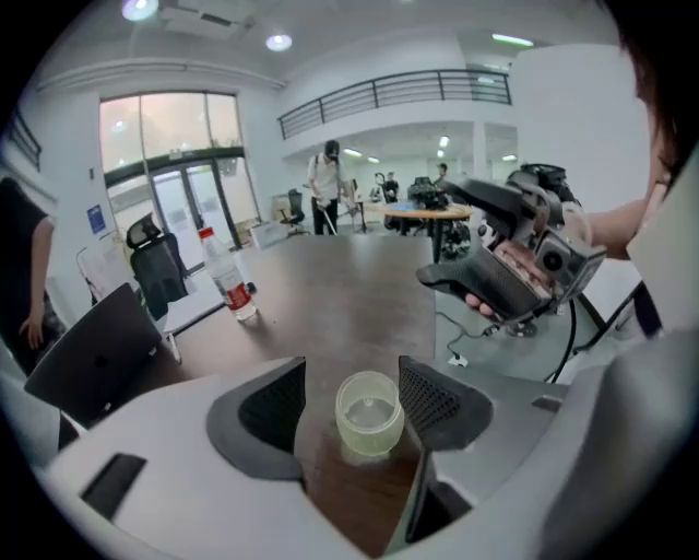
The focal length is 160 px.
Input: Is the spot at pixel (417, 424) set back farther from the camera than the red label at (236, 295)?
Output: no
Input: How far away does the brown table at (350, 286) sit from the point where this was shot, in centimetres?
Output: The brown table at (350, 286) sits about 44.7 cm away.
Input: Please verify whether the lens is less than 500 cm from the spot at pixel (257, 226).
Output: yes
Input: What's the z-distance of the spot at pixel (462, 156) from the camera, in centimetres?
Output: Maybe 345.4 cm.
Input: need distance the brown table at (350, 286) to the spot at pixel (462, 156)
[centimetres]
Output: 544.6 cm
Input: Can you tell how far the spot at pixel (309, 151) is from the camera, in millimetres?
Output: Estimated at 4027 mm.
